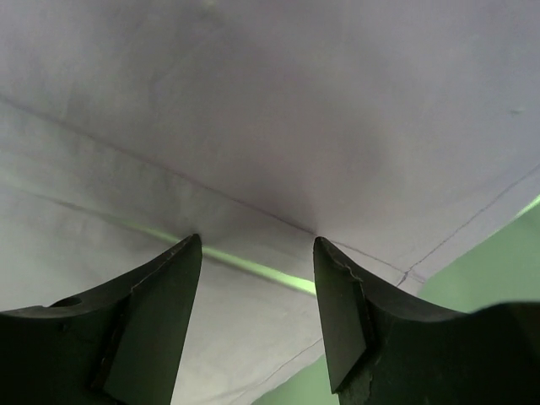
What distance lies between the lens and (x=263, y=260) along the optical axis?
0.543 ft

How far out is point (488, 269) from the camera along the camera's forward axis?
0.681 feet

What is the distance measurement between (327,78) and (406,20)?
0.029 m

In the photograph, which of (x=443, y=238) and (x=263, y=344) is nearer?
(x=443, y=238)

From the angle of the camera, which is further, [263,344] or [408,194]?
[263,344]

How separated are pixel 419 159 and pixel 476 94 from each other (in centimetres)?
3.1

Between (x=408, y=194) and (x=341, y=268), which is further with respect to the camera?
(x=408, y=194)

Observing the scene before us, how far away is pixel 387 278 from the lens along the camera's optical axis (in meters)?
0.195

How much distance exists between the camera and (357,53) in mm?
105

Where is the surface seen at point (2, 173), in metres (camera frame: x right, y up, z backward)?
(-0.094, 0.012, -0.114)

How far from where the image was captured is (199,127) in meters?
0.114

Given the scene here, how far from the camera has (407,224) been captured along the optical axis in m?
0.165

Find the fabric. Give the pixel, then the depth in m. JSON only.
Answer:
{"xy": [254, 110], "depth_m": 0.113}

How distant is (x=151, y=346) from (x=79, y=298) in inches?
0.91

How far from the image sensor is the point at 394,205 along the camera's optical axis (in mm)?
154

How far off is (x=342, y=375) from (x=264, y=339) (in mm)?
134

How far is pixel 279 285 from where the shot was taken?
0.182 metres

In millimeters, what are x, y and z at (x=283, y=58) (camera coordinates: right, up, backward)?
(4, 47, -103)
